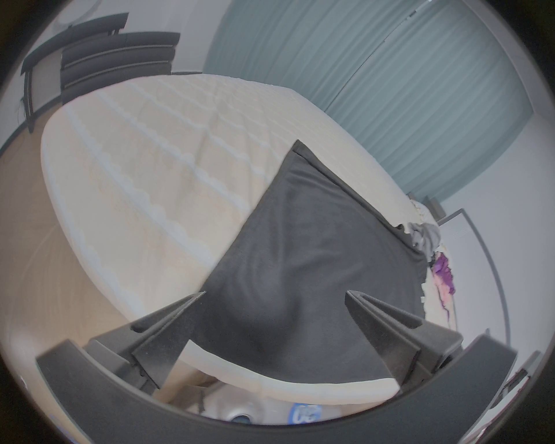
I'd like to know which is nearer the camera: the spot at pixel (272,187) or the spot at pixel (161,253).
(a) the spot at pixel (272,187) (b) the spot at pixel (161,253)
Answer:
b
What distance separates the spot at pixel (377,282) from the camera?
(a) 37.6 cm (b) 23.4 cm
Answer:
b
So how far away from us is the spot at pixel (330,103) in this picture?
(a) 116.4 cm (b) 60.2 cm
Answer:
a
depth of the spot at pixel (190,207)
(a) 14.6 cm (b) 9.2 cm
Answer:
a
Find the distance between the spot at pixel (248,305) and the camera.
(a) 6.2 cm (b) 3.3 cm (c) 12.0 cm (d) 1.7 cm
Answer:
c
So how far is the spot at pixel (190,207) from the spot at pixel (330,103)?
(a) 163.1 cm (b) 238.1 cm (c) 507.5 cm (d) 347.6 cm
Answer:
a
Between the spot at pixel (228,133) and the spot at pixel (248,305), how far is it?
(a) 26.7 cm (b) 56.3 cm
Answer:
a
